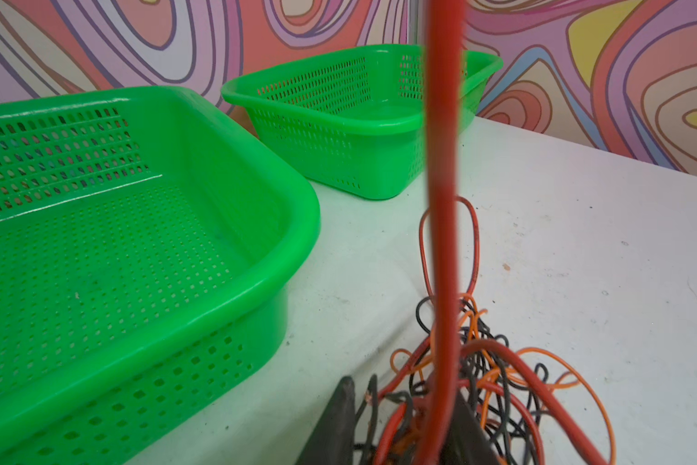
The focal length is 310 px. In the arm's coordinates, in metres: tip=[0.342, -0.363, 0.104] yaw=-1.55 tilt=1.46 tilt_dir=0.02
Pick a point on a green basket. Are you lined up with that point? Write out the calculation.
Green basket: pixel (138, 227)
Where the gripper would land if lowered straight down: (394, 424)
Gap right in the image ≈ -0.251 m
Gap up in the image ≈ 0.199 m
Image right, in the arm's axes = (cos(yaw), sin(yaw)) = (cos(-1.55), sin(-1.55)) = (0.021, -1.000)
Image up, in the arm's axes = (-sin(yaw), cos(yaw)) = (1.000, 0.021)
Move = gap right × image right + gap up × image up = -0.251 × (0.021, -1.000) + 0.199 × (1.000, 0.021) = (0.194, 0.255) m
New position = tip + move = (0.342, -0.363) + (0.194, 0.255) = (0.536, -0.108) m
Length of the move = √(0.194² + 0.255²) = 0.320 m
Lined up (within 0.02 m)? 0.320 ≥ 0.02, so no
